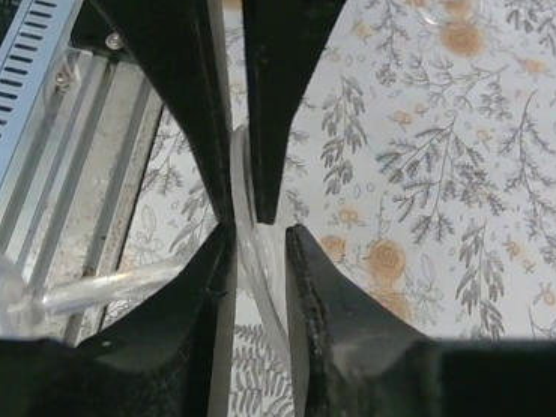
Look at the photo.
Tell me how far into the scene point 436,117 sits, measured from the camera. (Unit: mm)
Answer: Roughly 474 mm
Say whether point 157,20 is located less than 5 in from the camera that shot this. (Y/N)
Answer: Y
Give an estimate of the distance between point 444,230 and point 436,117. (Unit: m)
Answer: Roughly 0.096 m
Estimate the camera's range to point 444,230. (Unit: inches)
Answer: Roughly 17.3 in
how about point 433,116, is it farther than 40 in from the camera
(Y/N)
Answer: N
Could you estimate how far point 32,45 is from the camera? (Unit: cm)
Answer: Roughly 43.7 cm
